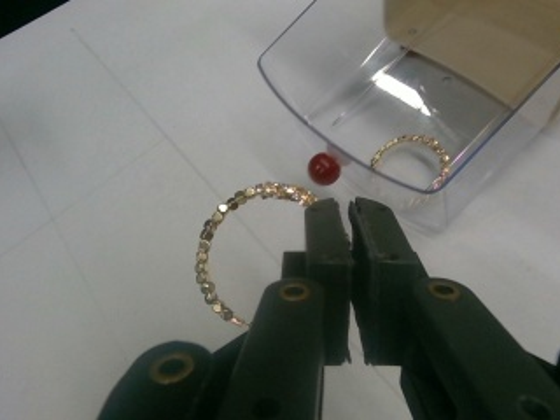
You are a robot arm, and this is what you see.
Is the red knob near (x=321, y=165) small enough across to fit a 40 millimeters opening? Write 1 for yes and 0 for no.
1

What is the distance between the camera and the red knob near (x=321, y=165) (mm)?
192 millimeters

